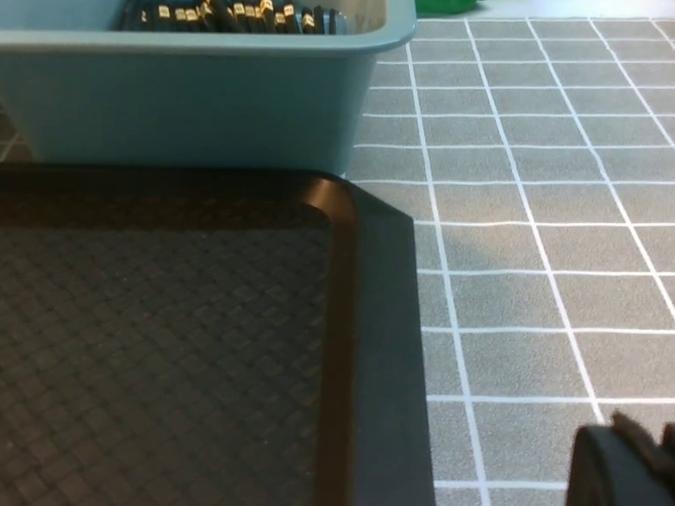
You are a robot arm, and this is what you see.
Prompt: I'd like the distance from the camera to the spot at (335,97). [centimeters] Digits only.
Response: 38.1

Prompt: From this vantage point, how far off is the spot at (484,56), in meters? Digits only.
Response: 0.581

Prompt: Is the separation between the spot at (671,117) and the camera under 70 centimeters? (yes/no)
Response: yes

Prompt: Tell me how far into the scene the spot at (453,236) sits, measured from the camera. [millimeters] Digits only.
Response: 398

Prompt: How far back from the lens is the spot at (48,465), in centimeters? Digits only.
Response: 28.1

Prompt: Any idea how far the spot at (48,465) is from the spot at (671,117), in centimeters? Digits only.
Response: 41.7

